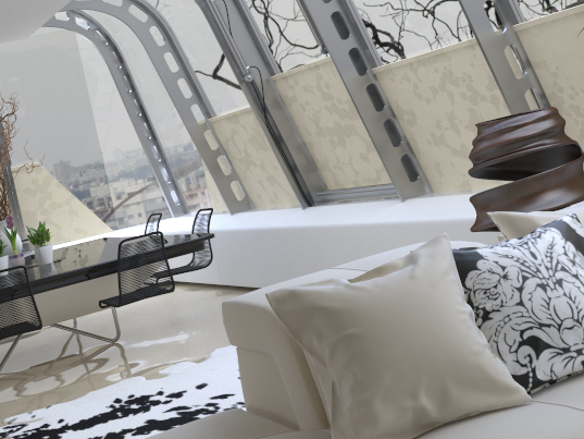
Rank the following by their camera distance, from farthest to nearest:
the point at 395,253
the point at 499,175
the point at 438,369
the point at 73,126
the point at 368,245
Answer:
the point at 73,126
the point at 368,245
the point at 499,175
the point at 395,253
the point at 438,369

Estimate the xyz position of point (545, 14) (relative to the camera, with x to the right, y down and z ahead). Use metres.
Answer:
(1.47, -1.19, 5.56)

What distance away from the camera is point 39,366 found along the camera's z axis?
780cm

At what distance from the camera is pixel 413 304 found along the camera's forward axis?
110 inches

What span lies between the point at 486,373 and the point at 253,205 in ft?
24.1

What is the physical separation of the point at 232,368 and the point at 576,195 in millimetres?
2537

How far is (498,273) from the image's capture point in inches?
117

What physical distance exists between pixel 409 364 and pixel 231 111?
6.96 m

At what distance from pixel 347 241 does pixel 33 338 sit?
3625 millimetres

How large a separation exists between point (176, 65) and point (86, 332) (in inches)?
122

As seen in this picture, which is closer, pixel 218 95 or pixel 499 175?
pixel 499 175

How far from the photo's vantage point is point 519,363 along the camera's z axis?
2.87 metres

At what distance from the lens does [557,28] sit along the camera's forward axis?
17.9 feet

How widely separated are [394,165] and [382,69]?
0.73 m

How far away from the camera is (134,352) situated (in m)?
7.54

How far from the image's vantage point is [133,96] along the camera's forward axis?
36.5 ft

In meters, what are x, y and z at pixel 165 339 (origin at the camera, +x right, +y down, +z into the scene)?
(-1.01, 0.96, 7.81)

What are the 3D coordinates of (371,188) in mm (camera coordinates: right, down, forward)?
(640, -249, 7806)

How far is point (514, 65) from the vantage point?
19.3ft

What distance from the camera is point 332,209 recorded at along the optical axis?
26.5ft

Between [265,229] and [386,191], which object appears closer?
[386,191]

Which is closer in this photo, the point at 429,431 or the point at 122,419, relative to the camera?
the point at 429,431

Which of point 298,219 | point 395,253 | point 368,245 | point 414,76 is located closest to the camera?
point 395,253
